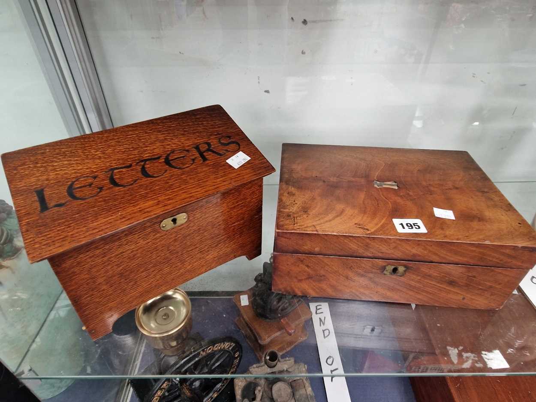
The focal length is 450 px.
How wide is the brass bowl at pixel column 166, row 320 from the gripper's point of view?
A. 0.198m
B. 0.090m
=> B.
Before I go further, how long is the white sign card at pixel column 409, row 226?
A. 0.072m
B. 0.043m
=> B.
